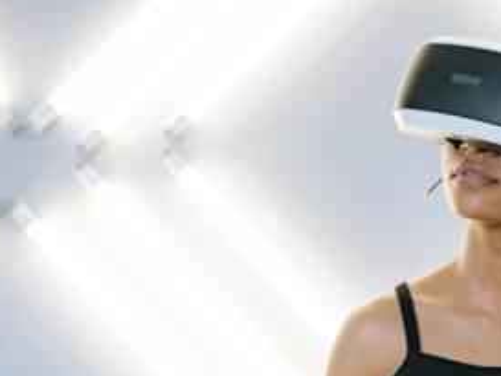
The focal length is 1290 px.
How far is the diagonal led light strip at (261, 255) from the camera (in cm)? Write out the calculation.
Edge pixels: (164, 151), (334, 335)
Actual size ≈ 40.0 cm
Apparent size = √((334 − 164)² + (335 − 151)²) = 251 px
Depth = focal length × actual size ÷ apparent size = 1290 × 40.0 ÷ 251 = 205.6 cm
